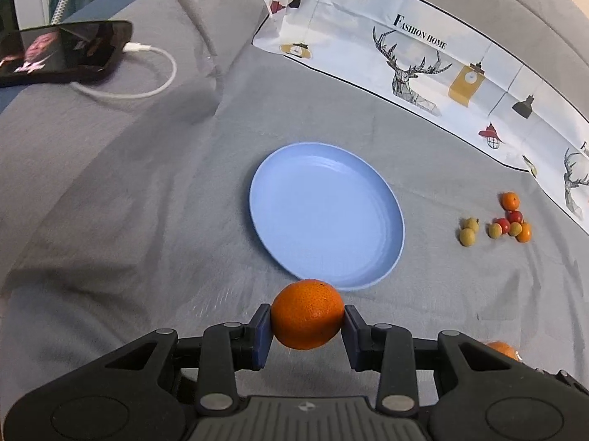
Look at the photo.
Which side edge of the image, left or right, would the phone reach if pushed sideways along the longest route out?
right
Which edge of the photo, right or left, is the phone farther from?
right
